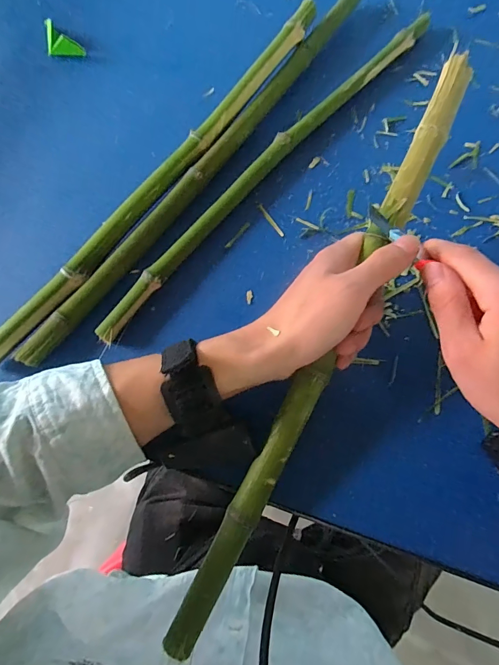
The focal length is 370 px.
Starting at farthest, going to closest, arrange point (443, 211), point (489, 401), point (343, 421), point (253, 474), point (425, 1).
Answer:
1. point (425, 1)
2. point (443, 211)
3. point (343, 421)
4. point (253, 474)
5. point (489, 401)

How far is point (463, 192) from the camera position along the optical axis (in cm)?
35.7

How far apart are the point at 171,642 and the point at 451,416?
0.28 m

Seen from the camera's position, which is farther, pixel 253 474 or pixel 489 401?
pixel 253 474

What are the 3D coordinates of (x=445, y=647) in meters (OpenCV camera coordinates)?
(0.525, 0.845, 1.001)

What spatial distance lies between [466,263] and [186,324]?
22.5 cm

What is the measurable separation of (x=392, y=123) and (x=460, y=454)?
12.77 inches

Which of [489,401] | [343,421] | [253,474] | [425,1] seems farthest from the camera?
[425,1]

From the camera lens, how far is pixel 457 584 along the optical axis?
1140 millimetres

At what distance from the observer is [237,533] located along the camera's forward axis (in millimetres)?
275

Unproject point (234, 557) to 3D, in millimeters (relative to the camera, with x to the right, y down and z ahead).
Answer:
(-11, 166, 275)

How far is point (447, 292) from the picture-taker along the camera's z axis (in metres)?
0.24

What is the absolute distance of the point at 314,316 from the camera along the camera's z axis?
0.24m

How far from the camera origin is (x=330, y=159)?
370mm

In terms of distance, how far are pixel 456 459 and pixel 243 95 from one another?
38.5 centimetres

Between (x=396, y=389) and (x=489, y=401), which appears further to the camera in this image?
(x=396, y=389)

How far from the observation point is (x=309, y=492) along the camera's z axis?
299 mm

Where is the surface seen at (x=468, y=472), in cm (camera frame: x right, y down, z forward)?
(17.4, 11.1, 29.4)

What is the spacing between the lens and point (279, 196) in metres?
0.36

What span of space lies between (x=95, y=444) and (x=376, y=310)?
0.723ft

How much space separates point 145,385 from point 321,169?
0.27 m

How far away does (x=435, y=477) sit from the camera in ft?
0.99

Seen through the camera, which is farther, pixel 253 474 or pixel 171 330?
pixel 171 330
